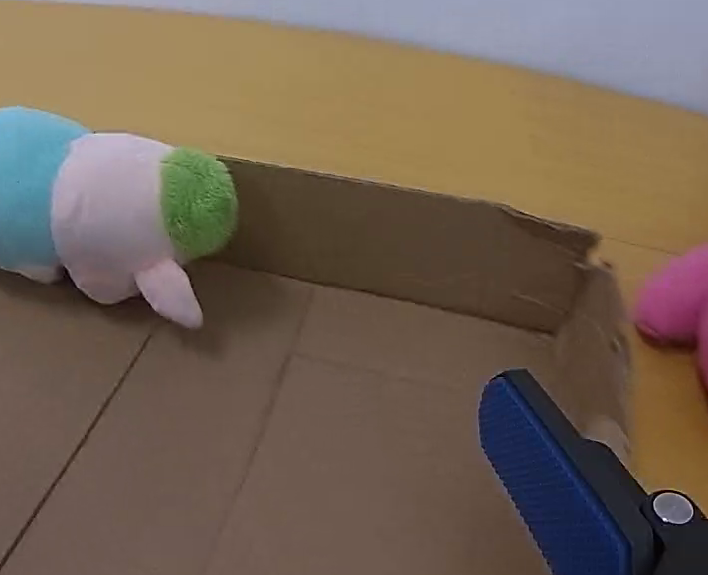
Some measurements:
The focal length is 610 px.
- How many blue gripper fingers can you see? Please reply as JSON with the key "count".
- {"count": 1}
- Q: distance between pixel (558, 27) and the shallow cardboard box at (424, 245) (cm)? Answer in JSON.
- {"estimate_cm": 52.8}
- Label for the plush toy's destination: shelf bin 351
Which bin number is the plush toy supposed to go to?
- The plush toy should go to shelf bin 351.
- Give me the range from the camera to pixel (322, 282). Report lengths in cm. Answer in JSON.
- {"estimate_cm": 41.0}
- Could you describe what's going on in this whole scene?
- An open, shallow cardboard container sits on a yellowish wooden surface, with a plush thing in light blue, pale pink and green at its left side. Something bright pink rests outside it on the right, and a blue and black gripper finger reaches in from the lower right. A pale wall or similar surface shows along the top.
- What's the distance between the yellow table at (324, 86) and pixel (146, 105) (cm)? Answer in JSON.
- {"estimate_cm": 19.6}
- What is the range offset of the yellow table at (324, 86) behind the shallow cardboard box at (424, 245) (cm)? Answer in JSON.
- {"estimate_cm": 25.7}
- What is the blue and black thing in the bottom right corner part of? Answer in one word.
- Gripper
